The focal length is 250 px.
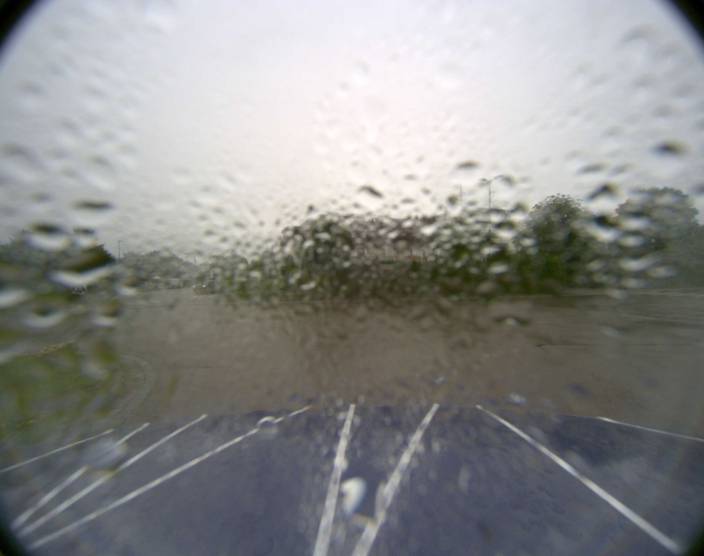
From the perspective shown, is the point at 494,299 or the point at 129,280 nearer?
the point at 494,299

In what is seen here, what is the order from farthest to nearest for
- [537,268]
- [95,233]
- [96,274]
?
[95,233], [96,274], [537,268]

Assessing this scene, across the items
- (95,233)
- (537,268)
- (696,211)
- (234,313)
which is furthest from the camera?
(696,211)

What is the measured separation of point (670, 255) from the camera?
20.3 metres

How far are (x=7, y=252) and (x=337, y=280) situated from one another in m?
29.3

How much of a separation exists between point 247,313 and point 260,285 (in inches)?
247

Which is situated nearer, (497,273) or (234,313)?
(234,313)

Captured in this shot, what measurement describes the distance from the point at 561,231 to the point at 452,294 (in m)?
13.4

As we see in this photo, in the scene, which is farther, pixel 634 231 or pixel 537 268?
pixel 634 231

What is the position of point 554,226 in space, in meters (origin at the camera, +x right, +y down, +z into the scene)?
(17.92, -4.80, 22.06)

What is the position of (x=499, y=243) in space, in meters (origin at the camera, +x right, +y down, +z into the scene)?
(40.87, -10.43, 69.42)

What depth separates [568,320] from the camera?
28.5ft

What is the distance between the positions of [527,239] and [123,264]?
194 ft

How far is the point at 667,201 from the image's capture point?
2732cm

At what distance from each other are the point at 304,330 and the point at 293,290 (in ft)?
44.3

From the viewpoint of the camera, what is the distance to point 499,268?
58.7ft

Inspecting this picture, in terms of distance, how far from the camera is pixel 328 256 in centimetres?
2183

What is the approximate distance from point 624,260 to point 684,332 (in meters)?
17.3

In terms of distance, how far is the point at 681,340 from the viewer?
234 inches

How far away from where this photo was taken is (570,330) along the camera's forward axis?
7.25m

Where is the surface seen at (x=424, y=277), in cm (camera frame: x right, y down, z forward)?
(523, -27, 1815)

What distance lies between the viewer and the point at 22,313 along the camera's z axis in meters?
16.6

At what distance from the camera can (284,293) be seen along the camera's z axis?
21.5m
